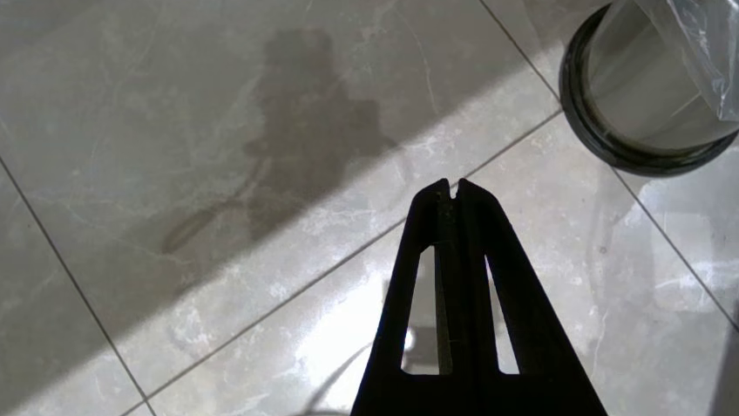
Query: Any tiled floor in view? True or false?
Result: true
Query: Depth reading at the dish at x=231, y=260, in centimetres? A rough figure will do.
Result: not in the image
